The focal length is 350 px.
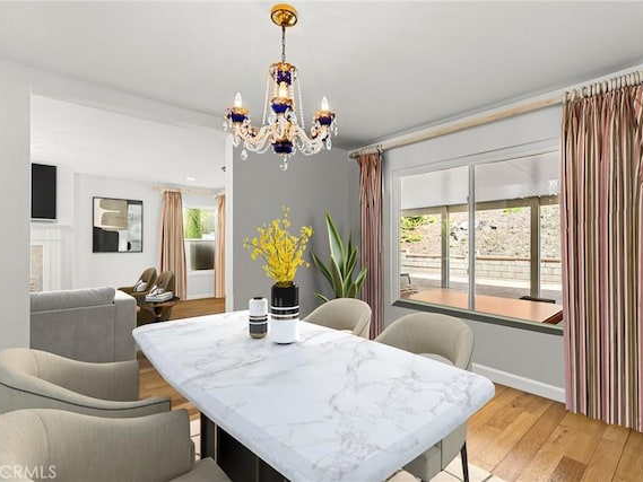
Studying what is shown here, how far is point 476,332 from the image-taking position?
3238 millimetres

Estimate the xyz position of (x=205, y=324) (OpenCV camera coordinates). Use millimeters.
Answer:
(-645, 466, 1996)

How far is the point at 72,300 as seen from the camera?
3181 mm

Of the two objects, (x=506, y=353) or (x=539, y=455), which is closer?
(x=539, y=455)

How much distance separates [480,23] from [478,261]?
81.9 inches

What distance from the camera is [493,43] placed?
81.7 inches

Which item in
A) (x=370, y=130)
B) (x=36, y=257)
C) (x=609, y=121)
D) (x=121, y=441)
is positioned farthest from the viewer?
(x=36, y=257)

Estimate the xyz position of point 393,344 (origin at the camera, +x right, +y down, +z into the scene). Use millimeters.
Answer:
(397, 568, 1926)

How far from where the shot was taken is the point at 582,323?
2.45 m

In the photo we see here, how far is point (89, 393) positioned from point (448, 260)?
310 centimetres

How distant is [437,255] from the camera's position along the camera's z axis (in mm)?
3684

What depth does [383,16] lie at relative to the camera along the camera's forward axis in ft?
6.01

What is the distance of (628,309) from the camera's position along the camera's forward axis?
7.33 feet

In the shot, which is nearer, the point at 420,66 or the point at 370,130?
the point at 420,66

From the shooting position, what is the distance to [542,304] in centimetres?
292

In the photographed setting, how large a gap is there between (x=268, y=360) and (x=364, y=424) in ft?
1.93

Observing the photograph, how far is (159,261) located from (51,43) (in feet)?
18.3

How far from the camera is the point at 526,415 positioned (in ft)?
8.16

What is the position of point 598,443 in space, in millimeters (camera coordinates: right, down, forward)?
(1715, 1252, 2142)

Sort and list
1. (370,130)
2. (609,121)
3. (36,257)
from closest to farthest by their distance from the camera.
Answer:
(609,121) < (370,130) < (36,257)

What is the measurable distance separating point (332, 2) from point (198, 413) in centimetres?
275

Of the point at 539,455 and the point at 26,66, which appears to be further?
the point at 26,66

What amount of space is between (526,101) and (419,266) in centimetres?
184
